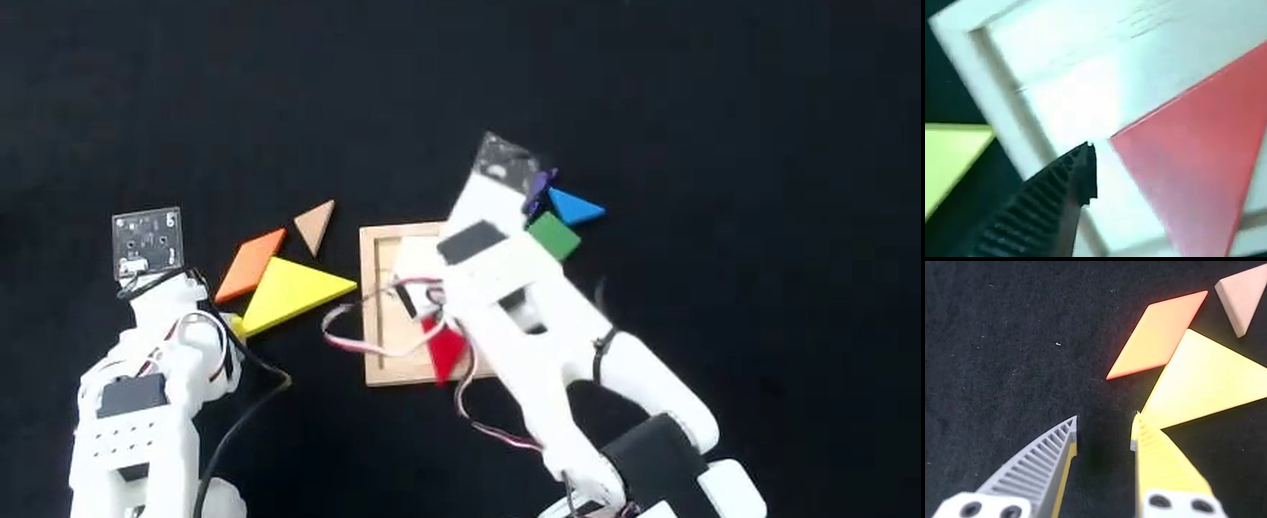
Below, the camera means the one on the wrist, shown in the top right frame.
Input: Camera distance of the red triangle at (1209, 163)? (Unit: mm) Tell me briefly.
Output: Along the camera's viewing axis, the red triangle at (1209, 163) is 135 mm out.
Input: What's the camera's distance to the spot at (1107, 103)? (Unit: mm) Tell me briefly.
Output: The spot at (1107, 103) has a depth from the camera of 144 mm.
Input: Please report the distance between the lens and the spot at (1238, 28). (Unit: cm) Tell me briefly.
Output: From the viewpoint of this photo, the spot at (1238, 28) is 11.9 cm away.
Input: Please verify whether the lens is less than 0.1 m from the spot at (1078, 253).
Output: No
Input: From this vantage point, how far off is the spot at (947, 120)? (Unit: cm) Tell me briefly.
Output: Measured from the camera, the spot at (947, 120) is 17.3 cm away.
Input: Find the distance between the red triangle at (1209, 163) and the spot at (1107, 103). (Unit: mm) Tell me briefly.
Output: The distance of the red triangle at (1209, 163) from the spot at (1107, 103) is about 42 mm.
